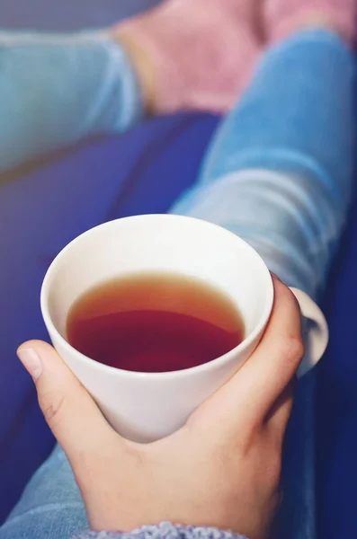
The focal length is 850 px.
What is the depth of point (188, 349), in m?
0.351
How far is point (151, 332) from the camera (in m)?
0.359
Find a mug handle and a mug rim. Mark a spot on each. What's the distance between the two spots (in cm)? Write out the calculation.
Mug handle: at (314, 331), depth ≈ 36.3 cm
Mug rim: at (155, 374), depth ≈ 29.4 cm
Difference in the image plane ≈ 6.7 cm
Depth difference = 36.3 − 29.4 = 6.9 cm
Straight-line distance = √(difference in the image plane² + depth difference²) = √(6.7² + 6.9²) = 9.6 cm
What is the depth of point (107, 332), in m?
0.355
